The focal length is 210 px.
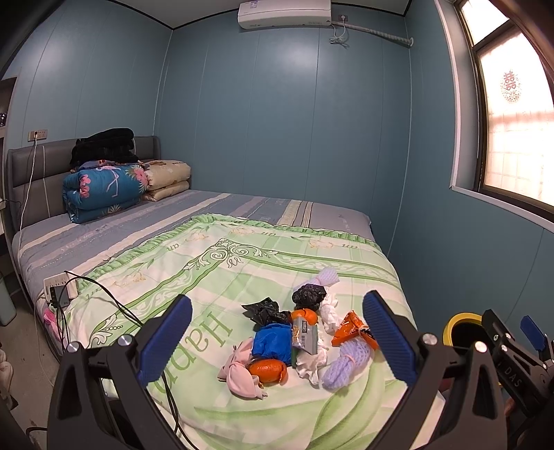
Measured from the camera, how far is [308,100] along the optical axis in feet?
5.17

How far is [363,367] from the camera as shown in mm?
324

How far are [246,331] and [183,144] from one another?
2.21 m

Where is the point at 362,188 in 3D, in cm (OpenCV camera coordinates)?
(73.3, -40.8, 170.4)

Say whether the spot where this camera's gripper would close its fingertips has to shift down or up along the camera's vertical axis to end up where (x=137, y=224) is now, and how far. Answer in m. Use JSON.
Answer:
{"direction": "up", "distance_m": 0.097}

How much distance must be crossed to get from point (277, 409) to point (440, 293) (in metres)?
0.97

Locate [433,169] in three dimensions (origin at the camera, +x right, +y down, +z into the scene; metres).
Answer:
(0.989, -0.417, 1.033)

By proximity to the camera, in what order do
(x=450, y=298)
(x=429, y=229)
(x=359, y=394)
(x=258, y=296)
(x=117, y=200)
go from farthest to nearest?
(x=117, y=200), (x=429, y=229), (x=450, y=298), (x=258, y=296), (x=359, y=394)

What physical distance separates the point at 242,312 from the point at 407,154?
70.57 inches

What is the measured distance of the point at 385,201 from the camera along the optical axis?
5.507 feet

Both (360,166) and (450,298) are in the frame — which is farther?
(360,166)

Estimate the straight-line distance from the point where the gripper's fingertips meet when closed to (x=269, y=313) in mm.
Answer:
319

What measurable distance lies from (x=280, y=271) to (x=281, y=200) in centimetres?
123.7

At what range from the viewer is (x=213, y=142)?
192.9 cm

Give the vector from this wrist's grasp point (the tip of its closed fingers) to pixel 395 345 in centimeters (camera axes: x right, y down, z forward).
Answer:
(5.4, 1.5, -5.4)

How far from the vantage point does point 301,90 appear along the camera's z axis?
5.105 feet

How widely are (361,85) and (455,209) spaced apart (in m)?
1.34

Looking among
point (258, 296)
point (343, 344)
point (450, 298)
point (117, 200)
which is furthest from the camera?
point (117, 200)

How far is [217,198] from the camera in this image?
1795 millimetres

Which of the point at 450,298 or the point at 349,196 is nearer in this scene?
the point at 450,298

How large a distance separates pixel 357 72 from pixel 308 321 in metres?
1.97

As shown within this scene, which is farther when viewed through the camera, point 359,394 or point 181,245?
point 181,245

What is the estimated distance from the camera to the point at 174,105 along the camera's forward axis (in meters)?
1.89

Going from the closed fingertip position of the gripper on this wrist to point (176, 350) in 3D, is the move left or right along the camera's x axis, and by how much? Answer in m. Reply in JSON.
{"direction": "left", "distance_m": 0.193}

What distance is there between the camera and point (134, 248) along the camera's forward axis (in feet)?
2.40

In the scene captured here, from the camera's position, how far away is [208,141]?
1939 millimetres

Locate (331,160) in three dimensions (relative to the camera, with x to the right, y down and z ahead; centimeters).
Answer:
(46.8, -63.9, 170.8)
